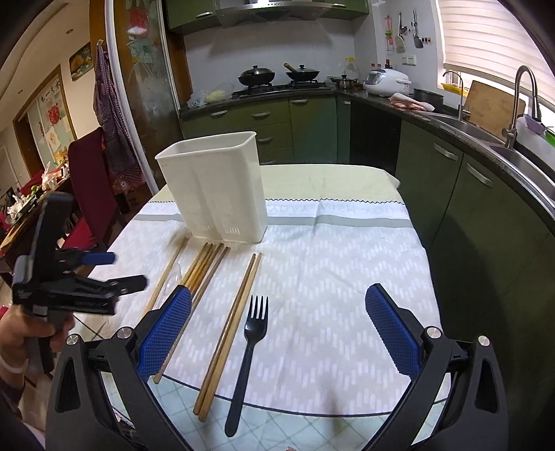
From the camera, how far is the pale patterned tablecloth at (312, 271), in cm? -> 27.7 cm
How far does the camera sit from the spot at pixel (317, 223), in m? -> 0.346 m
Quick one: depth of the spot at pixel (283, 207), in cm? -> 39.2 cm
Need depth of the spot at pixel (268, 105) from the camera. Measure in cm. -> 148.4 cm
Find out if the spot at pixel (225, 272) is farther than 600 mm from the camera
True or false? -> False
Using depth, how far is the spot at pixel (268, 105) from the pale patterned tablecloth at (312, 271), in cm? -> 158.8 cm
